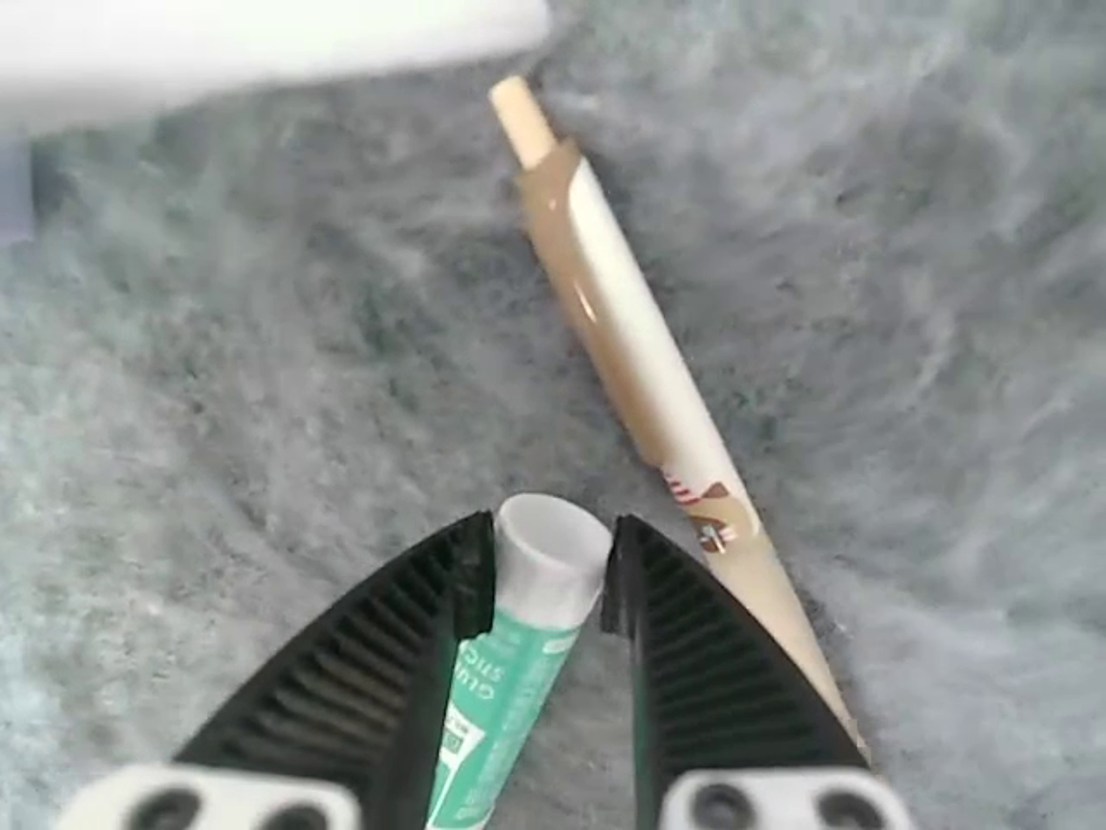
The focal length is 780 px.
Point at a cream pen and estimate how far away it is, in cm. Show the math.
Location: (584, 255)
Endpoints: (633, 439), (703, 405)
Size in the image = sqrt((703 - 633)^2 + (439 - 405)^2) = 78 px
True size: about 1.3 cm
Depth = focal length * true size / size in the image = 780 * 1.3 / 78 = 13.0 cm
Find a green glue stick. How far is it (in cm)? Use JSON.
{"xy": [550, 543], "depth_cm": 12.3}
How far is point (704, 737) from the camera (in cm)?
8.6
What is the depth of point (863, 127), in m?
0.117
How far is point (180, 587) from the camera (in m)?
0.152
